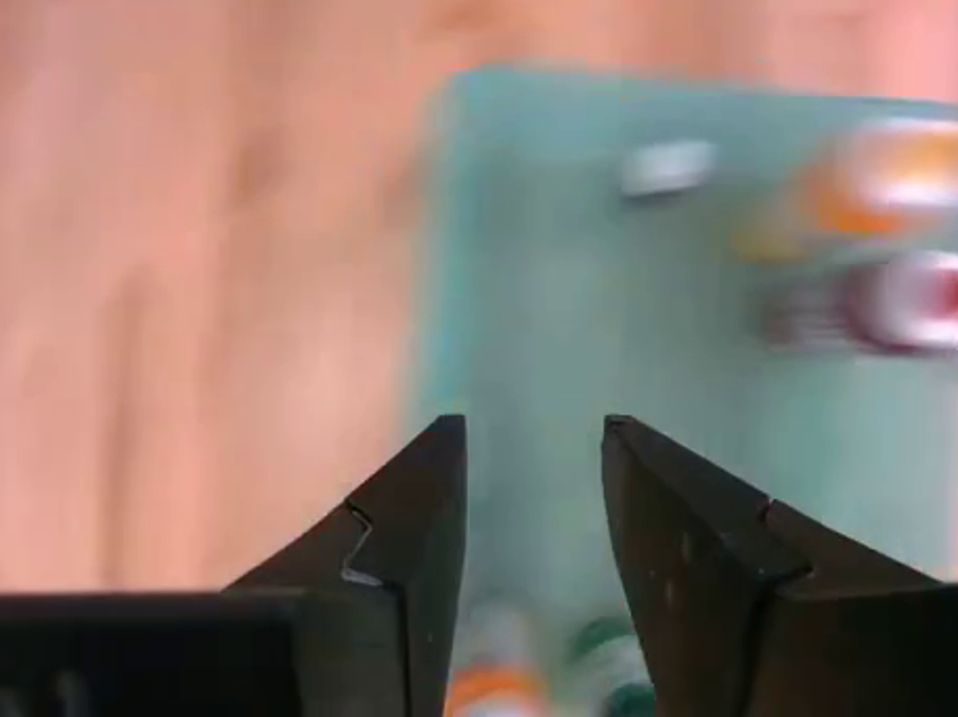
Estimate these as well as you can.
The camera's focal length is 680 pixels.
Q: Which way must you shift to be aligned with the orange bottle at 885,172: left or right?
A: right
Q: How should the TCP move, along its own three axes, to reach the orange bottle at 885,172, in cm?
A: right: 10.5 cm, up: 3.2 cm, forward: 10.6 cm
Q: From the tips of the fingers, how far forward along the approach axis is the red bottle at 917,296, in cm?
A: 9.2 cm
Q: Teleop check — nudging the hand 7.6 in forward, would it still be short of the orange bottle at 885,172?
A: no
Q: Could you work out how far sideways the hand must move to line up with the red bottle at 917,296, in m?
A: right: 0.114 m
